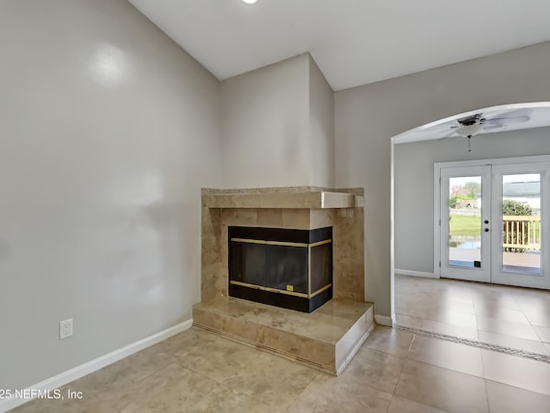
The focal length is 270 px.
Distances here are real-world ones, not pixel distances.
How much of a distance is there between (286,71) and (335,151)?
1.07m

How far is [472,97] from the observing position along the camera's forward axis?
257 cm

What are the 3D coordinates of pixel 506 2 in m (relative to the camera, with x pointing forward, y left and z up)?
(2.00, -1.74, 1.53)

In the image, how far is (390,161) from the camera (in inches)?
118

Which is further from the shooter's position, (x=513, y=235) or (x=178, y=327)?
(x=513, y=235)

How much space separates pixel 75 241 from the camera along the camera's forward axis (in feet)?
7.25

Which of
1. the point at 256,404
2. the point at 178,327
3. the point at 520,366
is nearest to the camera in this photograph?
the point at 256,404

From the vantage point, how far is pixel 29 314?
1.99 m

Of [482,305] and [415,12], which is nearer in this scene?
[415,12]

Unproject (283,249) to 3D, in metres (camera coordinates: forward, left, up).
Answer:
(3.03, -0.10, -0.47)

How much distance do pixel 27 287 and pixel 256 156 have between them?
7.39 feet

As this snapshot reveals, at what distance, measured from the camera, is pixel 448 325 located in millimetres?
3000

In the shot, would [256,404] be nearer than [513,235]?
Yes

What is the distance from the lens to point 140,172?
2647 mm

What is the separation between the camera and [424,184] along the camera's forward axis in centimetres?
515

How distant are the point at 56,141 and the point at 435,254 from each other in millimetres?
5685

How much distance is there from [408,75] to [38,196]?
11.6ft

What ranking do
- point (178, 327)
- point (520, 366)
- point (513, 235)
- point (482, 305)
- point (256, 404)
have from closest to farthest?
point (256, 404), point (520, 366), point (178, 327), point (482, 305), point (513, 235)

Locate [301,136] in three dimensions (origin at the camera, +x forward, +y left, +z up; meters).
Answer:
(2.83, -0.28, 0.72)

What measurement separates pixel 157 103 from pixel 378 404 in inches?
125

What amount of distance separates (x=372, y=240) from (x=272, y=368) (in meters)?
1.70

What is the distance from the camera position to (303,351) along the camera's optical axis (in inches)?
91.9

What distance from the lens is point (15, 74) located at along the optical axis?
76.5 inches
